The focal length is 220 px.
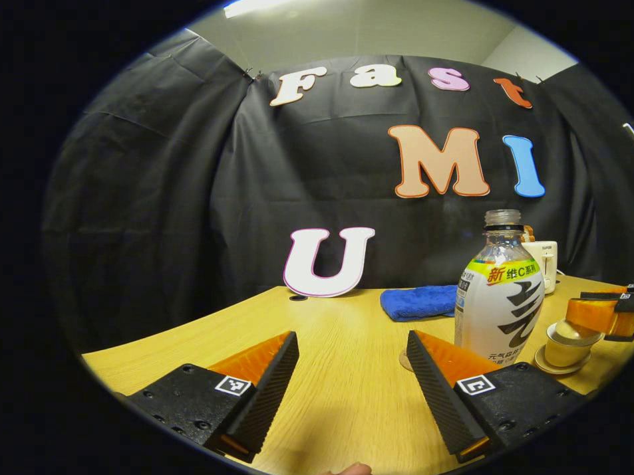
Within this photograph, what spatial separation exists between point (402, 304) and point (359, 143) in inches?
26.79

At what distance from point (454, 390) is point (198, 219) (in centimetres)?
93.6

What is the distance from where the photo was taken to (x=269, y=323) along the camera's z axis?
40.7cm

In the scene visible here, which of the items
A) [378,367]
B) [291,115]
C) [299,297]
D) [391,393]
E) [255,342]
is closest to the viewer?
[391,393]

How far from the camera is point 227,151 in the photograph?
850 mm

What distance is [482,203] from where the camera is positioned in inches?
22.92

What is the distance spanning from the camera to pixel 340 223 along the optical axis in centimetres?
75.5

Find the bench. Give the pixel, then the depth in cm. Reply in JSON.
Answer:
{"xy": [340, 397], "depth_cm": 16.8}

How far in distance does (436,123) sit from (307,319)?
0.920 meters

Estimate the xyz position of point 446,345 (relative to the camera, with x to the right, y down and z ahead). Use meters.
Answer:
(0.079, 0.079, 0.101)

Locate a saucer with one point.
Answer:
[543, 366]

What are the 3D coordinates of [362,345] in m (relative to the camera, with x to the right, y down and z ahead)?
(0.067, 0.197, 0.295)

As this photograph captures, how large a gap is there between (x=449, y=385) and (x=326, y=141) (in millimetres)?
889

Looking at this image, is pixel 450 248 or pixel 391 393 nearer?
pixel 391 393

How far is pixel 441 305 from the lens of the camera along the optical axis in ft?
1.232

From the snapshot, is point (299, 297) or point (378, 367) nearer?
point (378, 367)

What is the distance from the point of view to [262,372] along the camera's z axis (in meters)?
0.088

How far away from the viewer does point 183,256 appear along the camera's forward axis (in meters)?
0.736

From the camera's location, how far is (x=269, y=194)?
2.645ft
